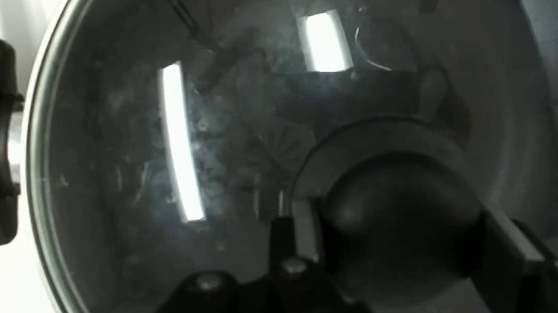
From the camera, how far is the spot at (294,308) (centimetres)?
roughly 10.9 centimetres

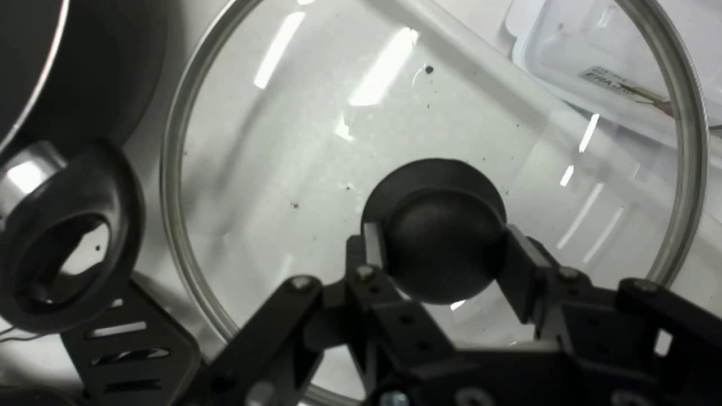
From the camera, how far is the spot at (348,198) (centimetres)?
roughly 27.1 centimetres

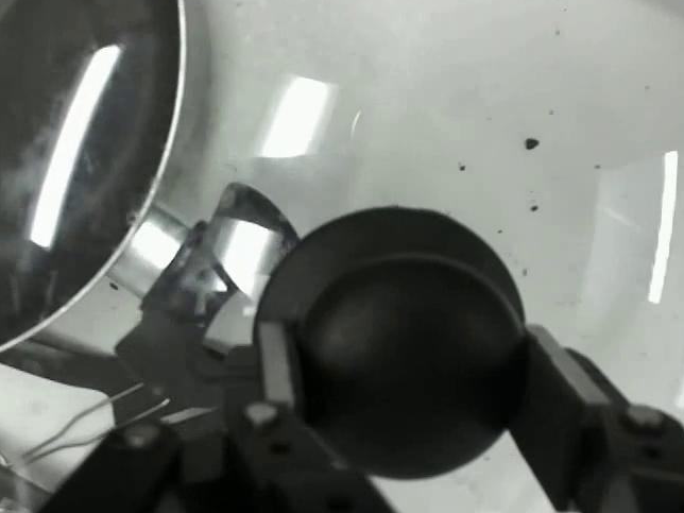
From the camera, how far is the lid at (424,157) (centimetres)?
roughly 38.0 centimetres

